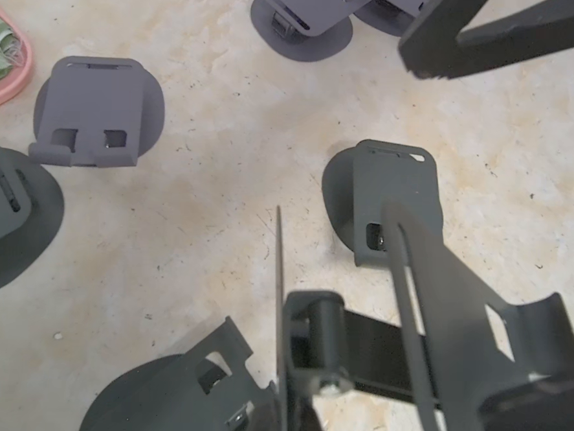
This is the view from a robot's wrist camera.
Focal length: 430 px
The picture puts point (120, 350) at a depth of 229 mm.
From the camera's viewpoint, the closer of point (265, 21) and point (139, 135) is point (139, 135).
The distance between the lens and point (184, 120) is 290 mm.
Of point (285, 104) and point (126, 231), the one in front from the camera's view is point (126, 231).
The depth of point (7, 73) is 270 mm.
